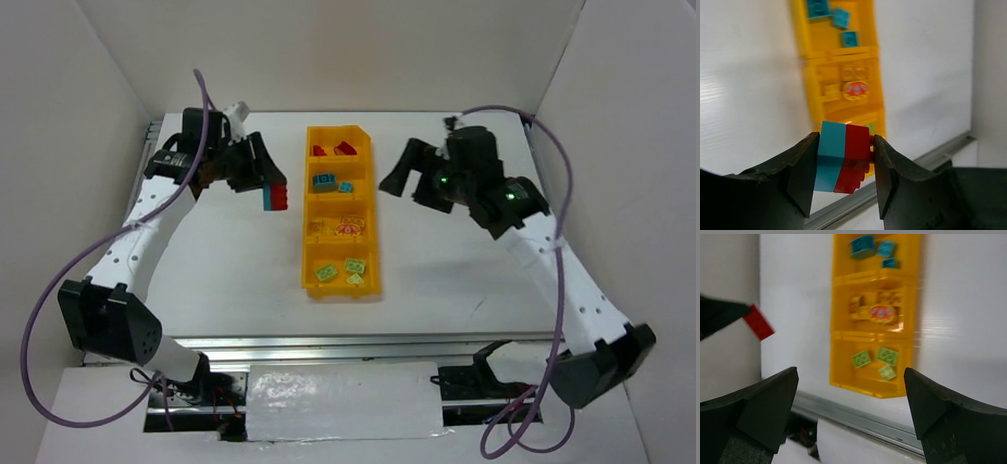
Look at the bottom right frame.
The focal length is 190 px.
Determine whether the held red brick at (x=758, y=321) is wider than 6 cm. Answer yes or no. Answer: No
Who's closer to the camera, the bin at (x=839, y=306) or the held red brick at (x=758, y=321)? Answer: held red brick
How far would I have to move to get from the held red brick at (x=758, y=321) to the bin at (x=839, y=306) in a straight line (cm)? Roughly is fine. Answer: 18
